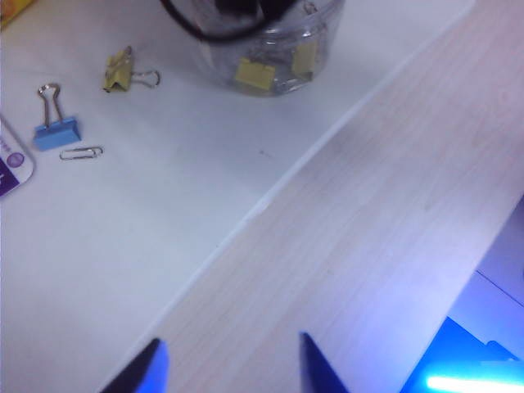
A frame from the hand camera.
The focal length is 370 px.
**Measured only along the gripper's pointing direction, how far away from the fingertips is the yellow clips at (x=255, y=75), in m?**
Approximately 0.209 m.

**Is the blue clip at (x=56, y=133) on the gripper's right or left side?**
Left.

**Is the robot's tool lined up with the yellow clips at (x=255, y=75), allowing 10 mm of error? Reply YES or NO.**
NO.

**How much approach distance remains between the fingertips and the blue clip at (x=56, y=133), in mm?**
Approximately 167 mm.

